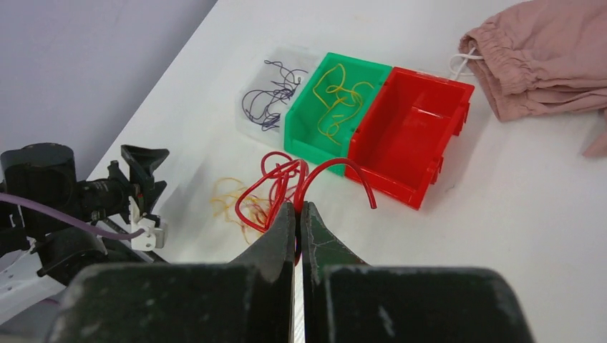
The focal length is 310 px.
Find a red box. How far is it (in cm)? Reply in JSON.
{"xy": [416, 116], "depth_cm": 50.8}
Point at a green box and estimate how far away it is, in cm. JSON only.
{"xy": [304, 113], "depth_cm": 52.5}
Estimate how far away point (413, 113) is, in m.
0.511
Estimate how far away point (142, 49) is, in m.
0.784
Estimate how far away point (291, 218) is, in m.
0.118
